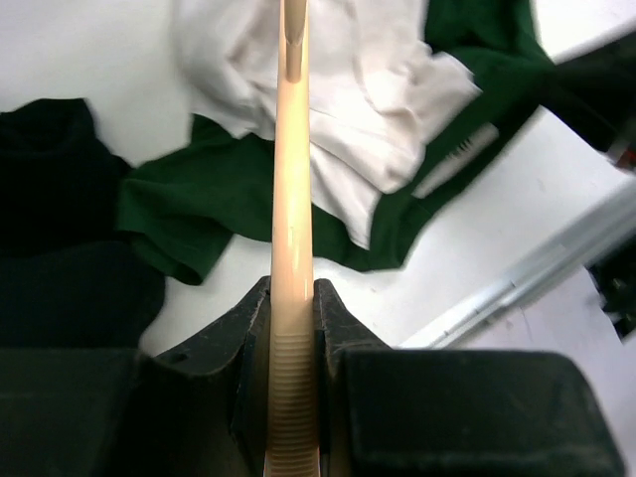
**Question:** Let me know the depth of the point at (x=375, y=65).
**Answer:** 14.8 inches.

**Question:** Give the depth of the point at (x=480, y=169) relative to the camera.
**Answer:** 14.9 inches.

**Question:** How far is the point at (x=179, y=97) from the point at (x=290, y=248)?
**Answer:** 11.7 inches.

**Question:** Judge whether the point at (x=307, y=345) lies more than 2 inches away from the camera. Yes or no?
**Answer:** Yes.

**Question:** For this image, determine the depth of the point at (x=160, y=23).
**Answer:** 13.8 inches.

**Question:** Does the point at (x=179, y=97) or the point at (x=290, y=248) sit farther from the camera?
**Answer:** The point at (x=179, y=97).

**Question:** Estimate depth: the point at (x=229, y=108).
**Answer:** 13.8 inches.

